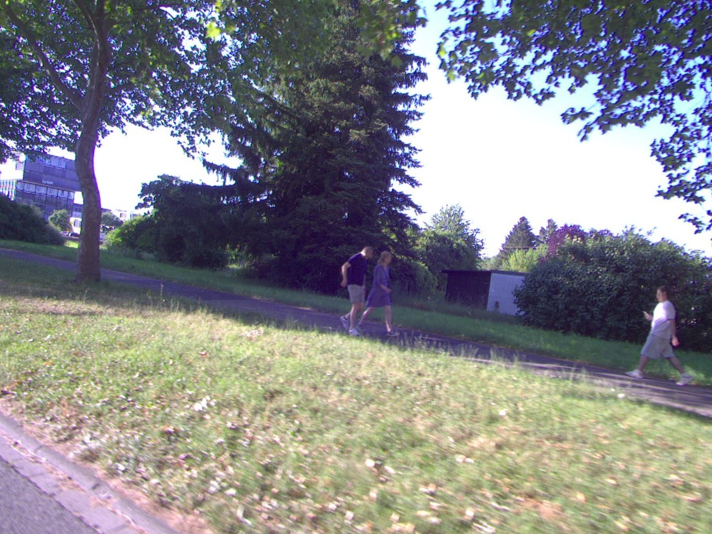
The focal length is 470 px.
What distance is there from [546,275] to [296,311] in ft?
36.6

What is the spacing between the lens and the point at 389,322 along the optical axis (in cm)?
1017

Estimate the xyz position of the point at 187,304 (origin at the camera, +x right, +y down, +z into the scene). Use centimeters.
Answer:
(-382, 84, 1110)

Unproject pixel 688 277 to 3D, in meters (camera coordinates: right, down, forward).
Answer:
(14.34, 0.42, 19.14)

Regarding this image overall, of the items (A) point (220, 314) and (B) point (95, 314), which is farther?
(A) point (220, 314)

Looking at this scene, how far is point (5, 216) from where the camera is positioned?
183 ft

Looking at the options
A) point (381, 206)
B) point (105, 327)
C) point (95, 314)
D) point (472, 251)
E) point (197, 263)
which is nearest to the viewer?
point (105, 327)

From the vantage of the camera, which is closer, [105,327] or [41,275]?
[105,327]

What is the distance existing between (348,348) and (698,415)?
4.99 m

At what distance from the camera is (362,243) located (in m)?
23.1

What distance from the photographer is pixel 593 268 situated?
735 inches

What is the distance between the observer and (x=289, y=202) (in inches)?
1126

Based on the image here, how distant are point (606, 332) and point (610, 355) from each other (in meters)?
6.72

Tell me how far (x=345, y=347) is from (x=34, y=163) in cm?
2767

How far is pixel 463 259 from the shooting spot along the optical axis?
44.4 metres

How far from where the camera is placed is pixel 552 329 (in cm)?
1835

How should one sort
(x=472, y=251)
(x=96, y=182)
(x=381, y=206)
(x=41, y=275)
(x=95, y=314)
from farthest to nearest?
(x=472, y=251) > (x=381, y=206) > (x=41, y=275) > (x=96, y=182) > (x=95, y=314)

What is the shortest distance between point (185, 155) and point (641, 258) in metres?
17.4

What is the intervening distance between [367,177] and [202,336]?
18127mm

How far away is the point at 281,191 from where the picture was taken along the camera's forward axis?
28129mm

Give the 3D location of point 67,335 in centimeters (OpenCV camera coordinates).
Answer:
(-389, 89, 669)

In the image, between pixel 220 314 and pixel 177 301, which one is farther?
pixel 177 301

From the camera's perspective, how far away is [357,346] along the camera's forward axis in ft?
26.6
